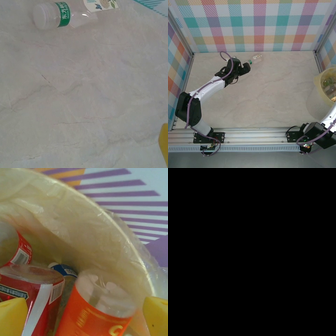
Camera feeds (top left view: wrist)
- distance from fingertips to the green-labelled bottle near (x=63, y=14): 9 in.
